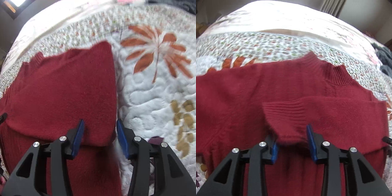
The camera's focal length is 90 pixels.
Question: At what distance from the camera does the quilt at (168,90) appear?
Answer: 106 mm

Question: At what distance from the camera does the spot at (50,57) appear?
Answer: 209 mm

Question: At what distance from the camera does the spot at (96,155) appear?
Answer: 113 mm

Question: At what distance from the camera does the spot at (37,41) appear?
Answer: 309 mm

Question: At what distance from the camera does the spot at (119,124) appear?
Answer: 103 mm

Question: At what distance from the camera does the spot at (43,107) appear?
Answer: 165 mm

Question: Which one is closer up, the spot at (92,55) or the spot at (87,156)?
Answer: The spot at (87,156)

